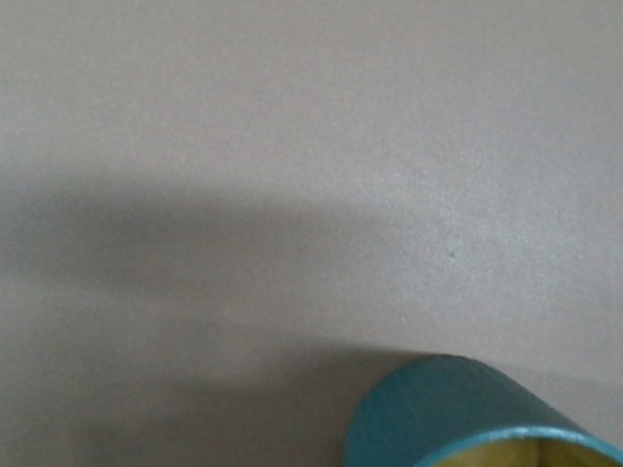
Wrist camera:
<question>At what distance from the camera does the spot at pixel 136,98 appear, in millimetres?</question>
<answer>221</answer>
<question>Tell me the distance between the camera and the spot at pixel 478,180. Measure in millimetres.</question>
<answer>219</answer>
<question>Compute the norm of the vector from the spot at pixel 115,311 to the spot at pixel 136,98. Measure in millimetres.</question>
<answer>76</answer>
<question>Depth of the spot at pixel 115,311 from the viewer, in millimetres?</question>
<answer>222</answer>
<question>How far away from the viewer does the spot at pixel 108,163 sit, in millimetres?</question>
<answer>222</answer>
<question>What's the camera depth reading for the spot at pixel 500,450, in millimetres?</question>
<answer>217</answer>
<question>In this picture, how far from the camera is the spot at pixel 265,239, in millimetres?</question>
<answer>221</answer>
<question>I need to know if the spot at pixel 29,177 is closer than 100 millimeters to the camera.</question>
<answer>No</answer>
